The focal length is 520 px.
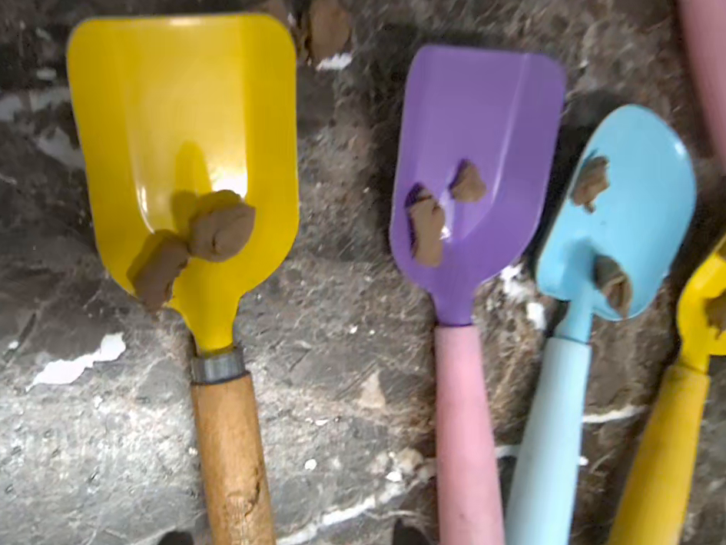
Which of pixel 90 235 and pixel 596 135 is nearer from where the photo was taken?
pixel 90 235

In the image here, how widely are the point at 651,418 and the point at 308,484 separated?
178 mm

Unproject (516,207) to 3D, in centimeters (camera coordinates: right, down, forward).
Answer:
(6.1, -2.6, 22.5)

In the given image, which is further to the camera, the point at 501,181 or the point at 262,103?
the point at 501,181

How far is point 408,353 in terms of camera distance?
223mm

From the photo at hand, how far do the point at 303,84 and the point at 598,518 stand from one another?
24.8 cm

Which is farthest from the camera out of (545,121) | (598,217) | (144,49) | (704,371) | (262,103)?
(704,371)

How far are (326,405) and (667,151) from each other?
18.5 centimetres

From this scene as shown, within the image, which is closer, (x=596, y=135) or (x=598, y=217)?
(x=596, y=135)

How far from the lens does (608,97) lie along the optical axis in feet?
0.843

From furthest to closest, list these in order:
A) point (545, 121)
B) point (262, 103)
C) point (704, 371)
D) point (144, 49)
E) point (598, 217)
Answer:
point (704, 371)
point (598, 217)
point (545, 121)
point (262, 103)
point (144, 49)

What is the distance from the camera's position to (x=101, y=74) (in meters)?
0.139

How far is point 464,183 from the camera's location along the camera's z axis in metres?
0.211

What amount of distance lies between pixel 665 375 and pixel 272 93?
0.791ft

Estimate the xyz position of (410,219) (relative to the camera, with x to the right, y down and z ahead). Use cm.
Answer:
(1.7, -2.0, 20.6)

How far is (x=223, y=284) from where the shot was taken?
175 millimetres

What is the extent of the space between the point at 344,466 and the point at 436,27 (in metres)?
0.170

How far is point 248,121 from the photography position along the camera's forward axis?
0.552 ft

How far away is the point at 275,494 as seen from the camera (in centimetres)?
20.2

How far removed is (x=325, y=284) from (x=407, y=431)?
2.84 inches

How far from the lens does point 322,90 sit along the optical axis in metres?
0.193

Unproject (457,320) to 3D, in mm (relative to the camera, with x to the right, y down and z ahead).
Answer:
(36, 18, 217)

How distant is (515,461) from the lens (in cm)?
25.7
